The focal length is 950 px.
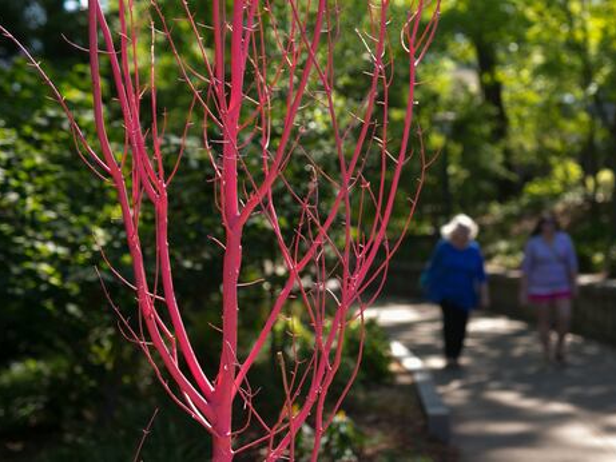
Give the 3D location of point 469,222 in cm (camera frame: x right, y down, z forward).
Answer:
(164, -9, 961)

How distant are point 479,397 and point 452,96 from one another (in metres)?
18.2

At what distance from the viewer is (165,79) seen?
60.2ft

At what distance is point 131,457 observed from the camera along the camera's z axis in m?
5.19

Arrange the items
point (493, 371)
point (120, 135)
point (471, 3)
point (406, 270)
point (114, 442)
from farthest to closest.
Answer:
1. point (406, 270)
2. point (471, 3)
3. point (493, 371)
4. point (120, 135)
5. point (114, 442)

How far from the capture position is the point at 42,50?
18.2 m

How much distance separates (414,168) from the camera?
2223 centimetres

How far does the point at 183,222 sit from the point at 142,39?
12682mm

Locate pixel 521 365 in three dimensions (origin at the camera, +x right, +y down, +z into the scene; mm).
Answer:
(2366, 1486, 10456)

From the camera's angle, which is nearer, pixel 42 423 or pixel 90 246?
pixel 90 246

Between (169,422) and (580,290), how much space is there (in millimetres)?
9022

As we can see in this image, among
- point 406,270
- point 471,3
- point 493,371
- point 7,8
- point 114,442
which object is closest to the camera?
point 114,442

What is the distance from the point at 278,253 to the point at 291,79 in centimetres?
579

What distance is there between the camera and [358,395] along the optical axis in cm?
783

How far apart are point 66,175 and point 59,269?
0.78 m

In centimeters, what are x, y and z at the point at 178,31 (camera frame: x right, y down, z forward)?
(-220, -339, 1616)

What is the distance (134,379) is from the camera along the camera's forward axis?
809cm

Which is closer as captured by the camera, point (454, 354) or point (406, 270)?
point (454, 354)

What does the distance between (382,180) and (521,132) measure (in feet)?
90.6

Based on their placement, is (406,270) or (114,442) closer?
(114,442)

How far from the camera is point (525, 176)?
3977 cm

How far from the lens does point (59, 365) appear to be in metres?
8.65

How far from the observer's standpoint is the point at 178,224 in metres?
6.49
